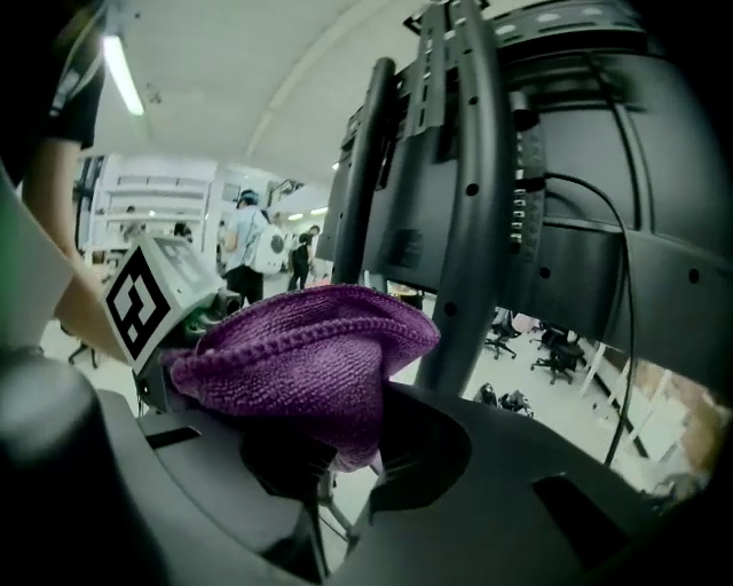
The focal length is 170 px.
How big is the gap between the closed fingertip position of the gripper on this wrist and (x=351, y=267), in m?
0.192

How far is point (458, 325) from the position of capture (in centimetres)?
12.5

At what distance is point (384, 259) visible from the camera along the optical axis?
317 mm

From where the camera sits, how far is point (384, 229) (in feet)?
1.048

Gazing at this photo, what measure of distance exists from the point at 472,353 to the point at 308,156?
3.572 meters

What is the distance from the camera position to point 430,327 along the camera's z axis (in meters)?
0.101

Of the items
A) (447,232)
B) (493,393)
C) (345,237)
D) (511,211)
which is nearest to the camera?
(511,211)

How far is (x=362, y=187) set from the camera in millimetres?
252

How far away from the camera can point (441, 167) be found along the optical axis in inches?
8.44

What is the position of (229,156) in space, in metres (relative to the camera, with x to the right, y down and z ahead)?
(-2.417, -2.456, 2.190)

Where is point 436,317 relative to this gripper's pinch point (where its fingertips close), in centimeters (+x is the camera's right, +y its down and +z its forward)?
(7.0, -3.0, 3.3)

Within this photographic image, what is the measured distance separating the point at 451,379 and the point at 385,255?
0.775 feet

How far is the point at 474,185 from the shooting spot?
0.345ft

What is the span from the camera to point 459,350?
127 mm

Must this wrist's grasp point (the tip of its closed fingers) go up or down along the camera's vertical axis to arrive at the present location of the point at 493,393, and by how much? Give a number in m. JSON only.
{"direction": "down", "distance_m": 0.604}

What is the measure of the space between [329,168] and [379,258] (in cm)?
359.4

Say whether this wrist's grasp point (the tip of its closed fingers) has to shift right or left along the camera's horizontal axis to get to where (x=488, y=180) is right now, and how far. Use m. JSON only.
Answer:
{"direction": "right", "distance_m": 0.100}

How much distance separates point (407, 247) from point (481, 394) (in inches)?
47.34

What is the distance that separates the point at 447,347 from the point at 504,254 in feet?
0.280

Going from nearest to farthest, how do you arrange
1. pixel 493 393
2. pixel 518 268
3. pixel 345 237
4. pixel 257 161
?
pixel 518 268, pixel 345 237, pixel 493 393, pixel 257 161

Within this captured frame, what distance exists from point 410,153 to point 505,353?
2960mm

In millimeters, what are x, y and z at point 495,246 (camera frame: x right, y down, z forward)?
(95, -32, 104)

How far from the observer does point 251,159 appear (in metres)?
2.448

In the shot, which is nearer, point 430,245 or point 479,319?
point 479,319

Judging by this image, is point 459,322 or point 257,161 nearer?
point 459,322

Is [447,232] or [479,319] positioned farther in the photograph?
[447,232]

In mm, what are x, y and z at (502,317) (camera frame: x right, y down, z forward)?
(1873, 359, 1938)
